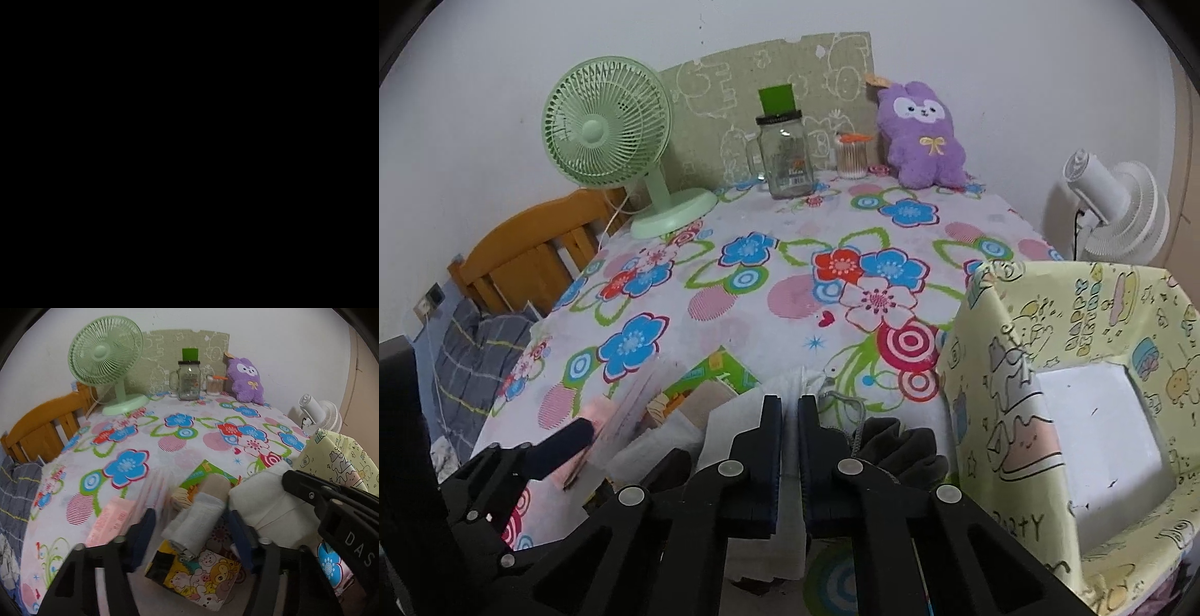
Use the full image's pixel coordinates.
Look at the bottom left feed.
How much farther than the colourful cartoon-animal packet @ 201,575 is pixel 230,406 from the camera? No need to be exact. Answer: 0.32 m
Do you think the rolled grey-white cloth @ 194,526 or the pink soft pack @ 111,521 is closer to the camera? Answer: the rolled grey-white cloth
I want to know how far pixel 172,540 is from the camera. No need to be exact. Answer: 0.10 m
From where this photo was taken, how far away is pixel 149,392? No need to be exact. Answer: 0.52 m
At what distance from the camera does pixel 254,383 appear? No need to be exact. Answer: 0.42 m
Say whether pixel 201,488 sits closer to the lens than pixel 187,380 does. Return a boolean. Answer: true
